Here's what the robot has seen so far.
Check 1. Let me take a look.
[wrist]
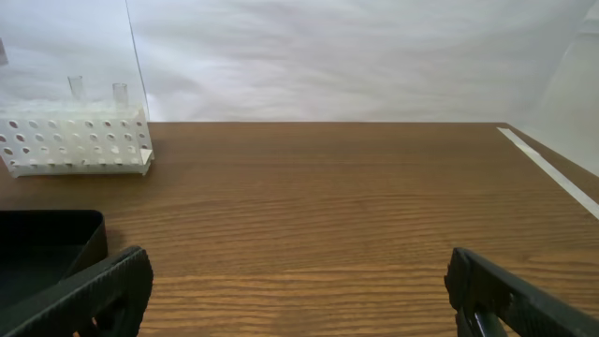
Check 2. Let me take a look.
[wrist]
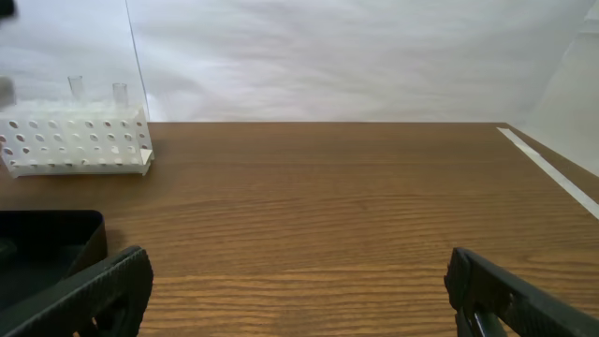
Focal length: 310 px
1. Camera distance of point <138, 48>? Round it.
The camera is 0.53 m from point <138, 48>.
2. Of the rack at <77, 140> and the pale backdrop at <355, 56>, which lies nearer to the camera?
The nearer one is the rack.
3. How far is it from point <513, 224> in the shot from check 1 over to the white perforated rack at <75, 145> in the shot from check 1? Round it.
About 0.59 m apart.
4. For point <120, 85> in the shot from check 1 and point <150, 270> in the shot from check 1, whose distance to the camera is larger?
I'd go with point <120, 85> in the shot from check 1.
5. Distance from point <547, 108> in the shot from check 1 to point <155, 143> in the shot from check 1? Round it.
That's roughly 0.84 m.
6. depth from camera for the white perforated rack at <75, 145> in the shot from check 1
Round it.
About 0.41 m from the camera.
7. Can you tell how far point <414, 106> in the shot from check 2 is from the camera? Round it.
Roughly 0.65 m.
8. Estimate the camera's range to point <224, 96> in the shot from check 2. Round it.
Point <224, 96> in the shot from check 2 sits about 0.59 m away.
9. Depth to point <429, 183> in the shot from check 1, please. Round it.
Somewhere near 0.47 m.
